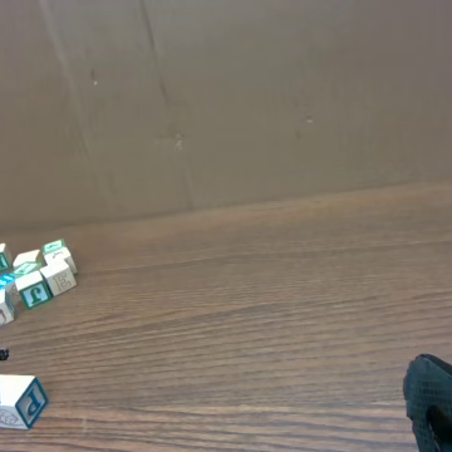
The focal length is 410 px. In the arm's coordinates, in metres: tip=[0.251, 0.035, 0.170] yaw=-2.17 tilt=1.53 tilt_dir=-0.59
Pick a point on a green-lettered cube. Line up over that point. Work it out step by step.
Green-lettered cube: at (32, 284)
Going straight down, the gripper lands: below the image
Error right in the image ≈ -0.252 m
Error up in the image ≈ 0.324 m
Image right, in the arm's axes = (cos(yaw), sin(yaw)) = (cos(-2.17), sin(-2.17)) = (-0.564, -0.826)
Image up, in the arm's axes = (-sin(yaw), cos(yaw)) = (0.826, -0.564)
Move = error right × image right + error up × image up = -0.252 × (-0.564, -0.826) + 0.324 × (0.826, -0.564) = (0.410, 0.025) m
Goal = tip + move = (0.251, 0.035) + (0.410, 0.025) = (0.661, 0.060) m
Distance to move = √(0.410² + 0.025²) = 0.411 m
Lined up before the move (within 0.02 m)? 0.411 ≥ 0.02, so no
